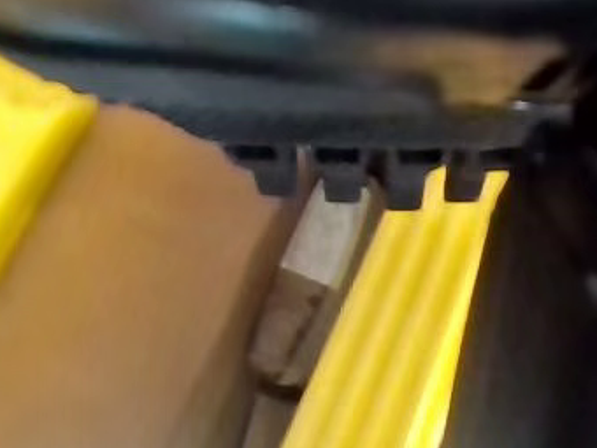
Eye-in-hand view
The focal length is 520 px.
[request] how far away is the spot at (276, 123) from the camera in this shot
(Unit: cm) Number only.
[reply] 7.1
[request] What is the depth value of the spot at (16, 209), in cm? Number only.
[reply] 60.8
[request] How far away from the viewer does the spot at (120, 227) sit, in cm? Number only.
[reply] 54.4
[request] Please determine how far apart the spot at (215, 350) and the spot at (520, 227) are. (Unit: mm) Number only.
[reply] 424
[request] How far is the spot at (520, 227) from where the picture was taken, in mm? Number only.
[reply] 58
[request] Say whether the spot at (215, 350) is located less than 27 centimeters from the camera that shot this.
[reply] No
